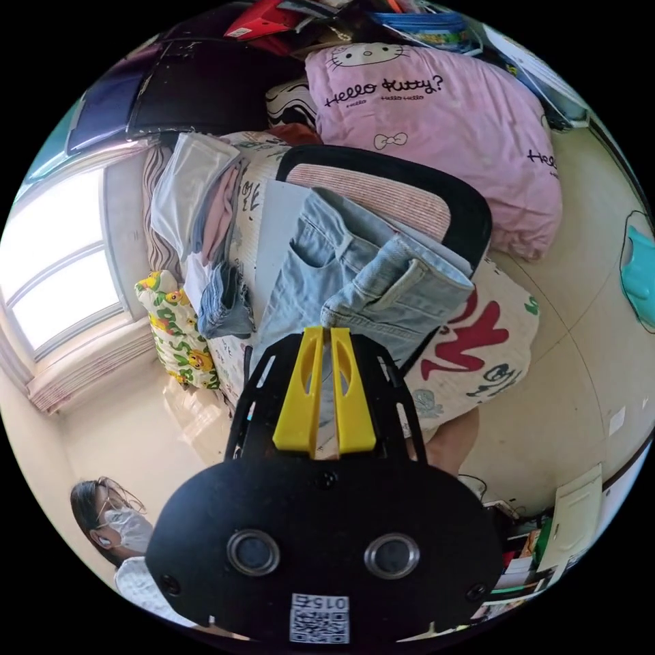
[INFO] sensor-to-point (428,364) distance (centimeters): 27.7
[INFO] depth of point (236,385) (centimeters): 114.5
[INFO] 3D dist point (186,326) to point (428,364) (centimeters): 135.5
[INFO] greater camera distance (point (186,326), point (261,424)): point (186,326)
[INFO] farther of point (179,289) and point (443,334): point (179,289)
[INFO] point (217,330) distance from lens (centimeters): 61.1
